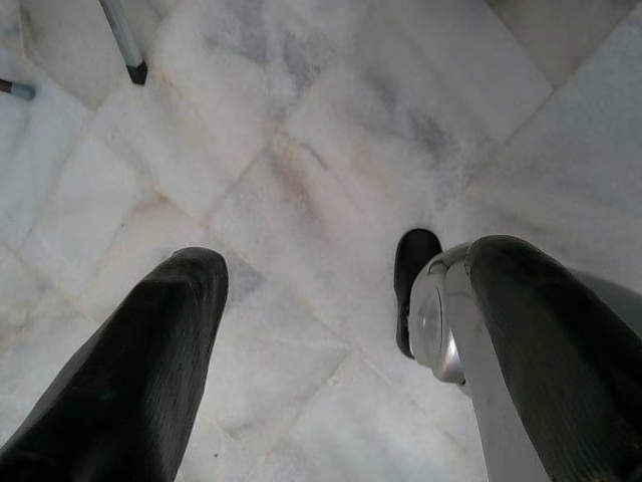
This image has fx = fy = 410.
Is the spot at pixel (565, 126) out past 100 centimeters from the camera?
No.
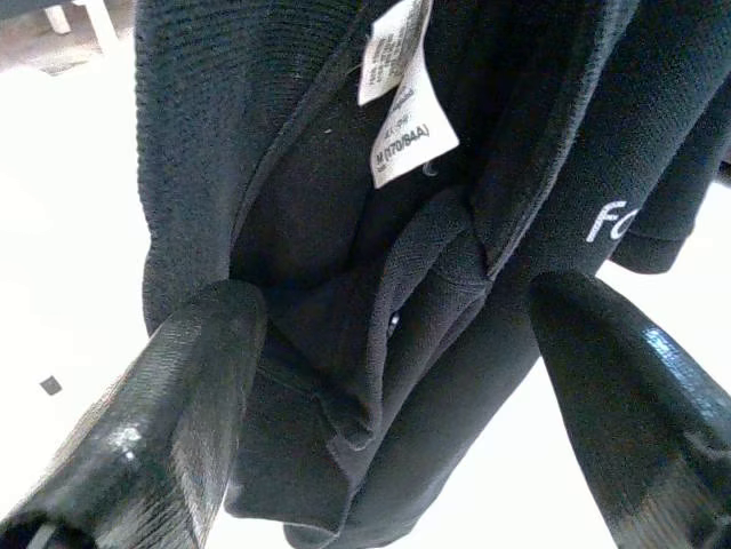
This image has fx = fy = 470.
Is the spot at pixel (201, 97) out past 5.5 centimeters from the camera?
Yes.
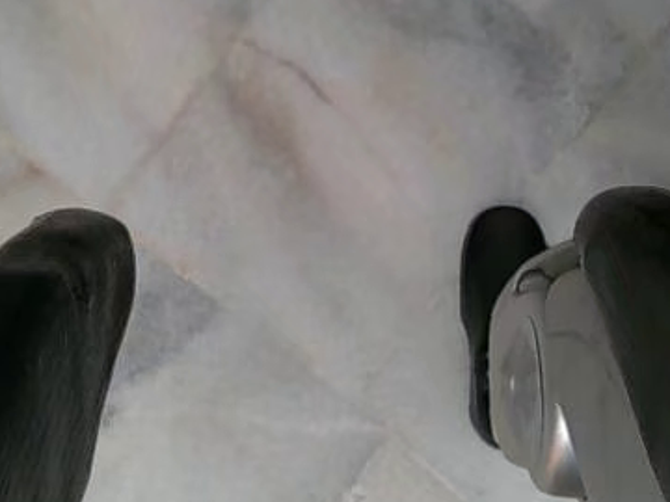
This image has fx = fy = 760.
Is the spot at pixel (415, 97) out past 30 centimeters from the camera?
Yes.
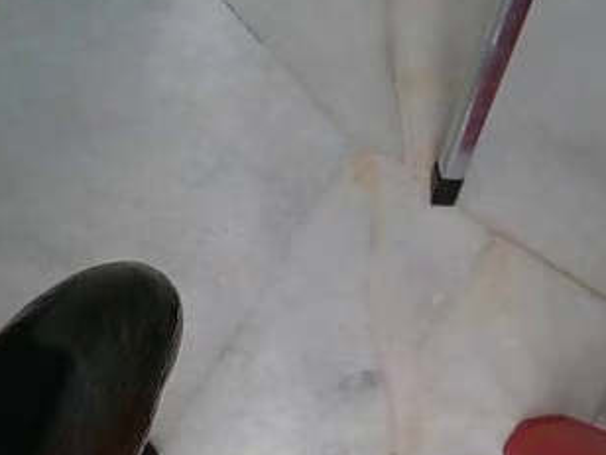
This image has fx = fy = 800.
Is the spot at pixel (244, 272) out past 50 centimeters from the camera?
Yes.
